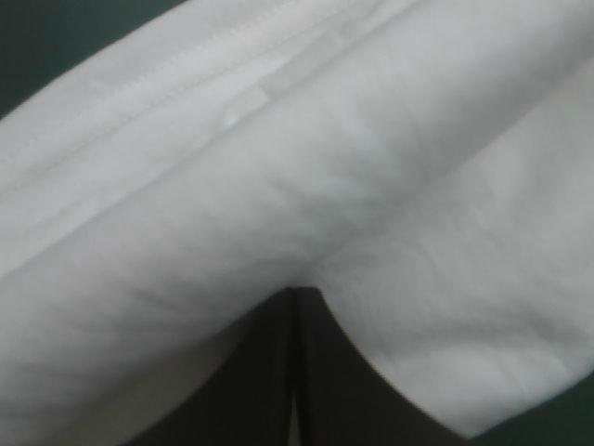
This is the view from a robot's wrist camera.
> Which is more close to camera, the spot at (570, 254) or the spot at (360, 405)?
The spot at (360, 405).
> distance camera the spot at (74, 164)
121 millimeters.
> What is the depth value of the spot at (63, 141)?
123 millimeters.
